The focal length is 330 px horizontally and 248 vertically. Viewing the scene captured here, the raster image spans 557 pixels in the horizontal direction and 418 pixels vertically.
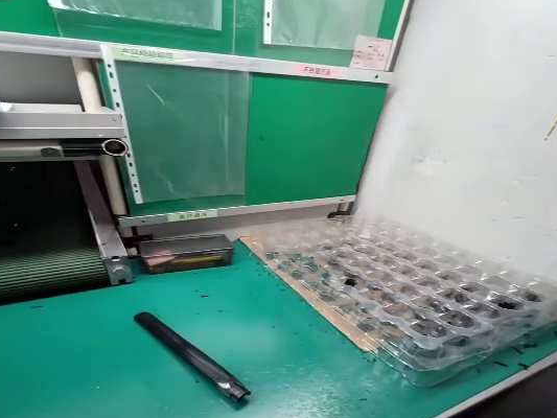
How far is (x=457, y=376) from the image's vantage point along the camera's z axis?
0.411 meters

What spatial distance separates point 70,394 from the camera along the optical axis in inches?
12.78

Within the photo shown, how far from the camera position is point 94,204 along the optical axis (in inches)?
28.32

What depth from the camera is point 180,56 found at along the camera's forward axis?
58.1 cm

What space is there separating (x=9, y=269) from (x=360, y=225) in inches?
28.52

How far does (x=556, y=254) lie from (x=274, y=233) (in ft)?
1.650

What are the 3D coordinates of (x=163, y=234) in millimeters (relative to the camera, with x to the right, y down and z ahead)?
(-250, 73, 712)

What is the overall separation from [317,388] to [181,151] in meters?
0.555

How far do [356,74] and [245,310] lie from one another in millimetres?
636

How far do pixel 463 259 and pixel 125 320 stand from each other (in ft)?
2.083

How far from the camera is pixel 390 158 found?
2.908ft

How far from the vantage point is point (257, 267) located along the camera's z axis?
67.8 centimetres

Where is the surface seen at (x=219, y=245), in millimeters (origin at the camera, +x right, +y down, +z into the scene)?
(-124, 102, 686)

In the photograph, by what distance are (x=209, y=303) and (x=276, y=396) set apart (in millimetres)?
244

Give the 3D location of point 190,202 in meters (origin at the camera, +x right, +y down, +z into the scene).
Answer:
(-0.274, -0.021, 1.050)

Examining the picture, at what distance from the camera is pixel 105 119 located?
1.494ft

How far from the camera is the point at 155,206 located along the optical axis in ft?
3.117

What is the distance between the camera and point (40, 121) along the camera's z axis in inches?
16.61
